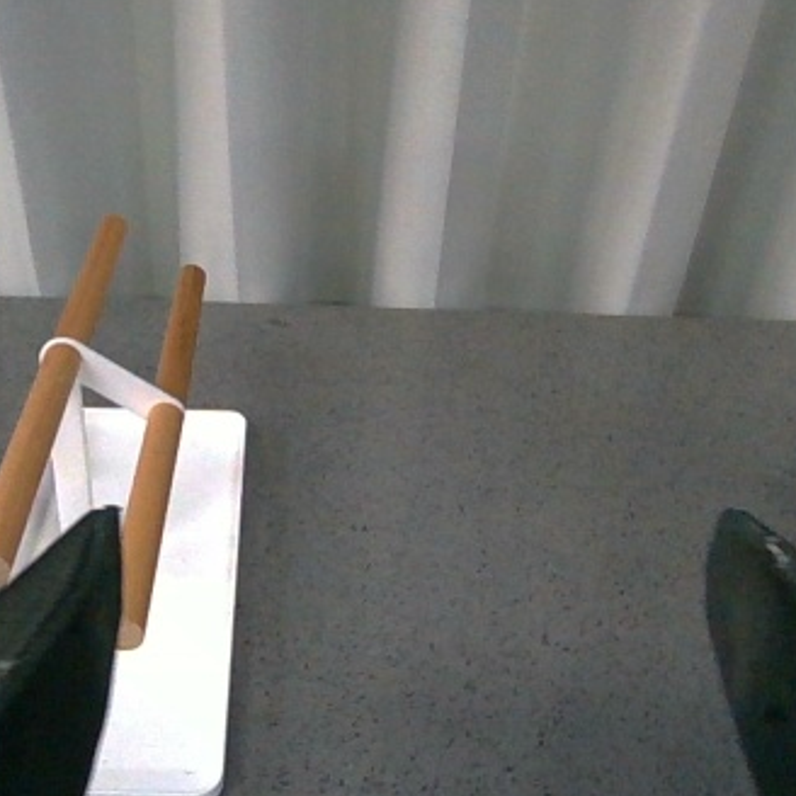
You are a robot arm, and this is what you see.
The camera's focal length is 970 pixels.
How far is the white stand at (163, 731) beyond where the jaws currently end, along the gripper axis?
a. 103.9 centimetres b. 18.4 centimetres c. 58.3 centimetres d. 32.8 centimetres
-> b. 18.4 centimetres
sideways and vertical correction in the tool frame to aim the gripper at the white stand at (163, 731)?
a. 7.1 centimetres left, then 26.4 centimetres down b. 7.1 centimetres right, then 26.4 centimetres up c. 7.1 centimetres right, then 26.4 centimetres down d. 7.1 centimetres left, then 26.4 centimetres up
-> a. 7.1 centimetres left, then 26.4 centimetres down
